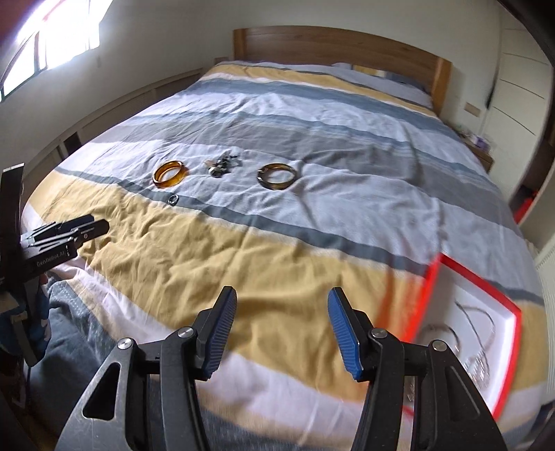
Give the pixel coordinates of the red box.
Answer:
(513, 312)

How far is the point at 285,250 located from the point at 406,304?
17.6 cm

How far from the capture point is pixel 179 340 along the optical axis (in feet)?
0.222

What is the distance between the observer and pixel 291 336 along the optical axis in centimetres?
21.0

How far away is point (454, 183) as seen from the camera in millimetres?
410

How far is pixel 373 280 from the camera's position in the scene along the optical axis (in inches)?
9.92

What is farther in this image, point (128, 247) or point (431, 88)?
point (431, 88)

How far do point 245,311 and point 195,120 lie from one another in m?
0.666

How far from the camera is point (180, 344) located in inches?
2.59

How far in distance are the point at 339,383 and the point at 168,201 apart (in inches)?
14.90

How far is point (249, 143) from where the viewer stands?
0.473m

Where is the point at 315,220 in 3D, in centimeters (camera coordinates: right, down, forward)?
(4.9, -2.5, 31.7)

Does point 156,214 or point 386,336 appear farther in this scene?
point 156,214

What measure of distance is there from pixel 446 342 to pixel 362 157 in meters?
0.403

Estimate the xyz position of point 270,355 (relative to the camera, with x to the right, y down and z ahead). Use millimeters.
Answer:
(-13, 123, 198)

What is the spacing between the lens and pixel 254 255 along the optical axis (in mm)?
278

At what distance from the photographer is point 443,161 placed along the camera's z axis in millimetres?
488

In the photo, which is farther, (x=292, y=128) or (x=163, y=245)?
(x=292, y=128)
